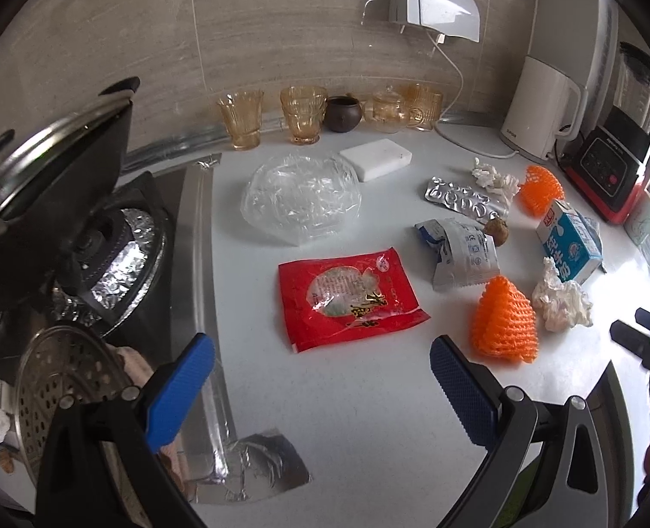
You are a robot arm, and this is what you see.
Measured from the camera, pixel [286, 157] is 29.7 cm away.
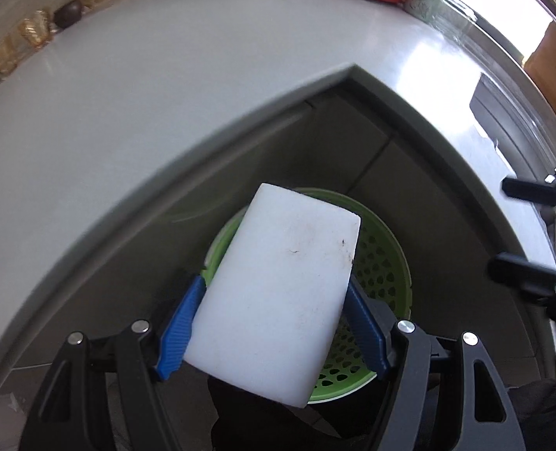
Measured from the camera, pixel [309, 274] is 10.4 cm away.
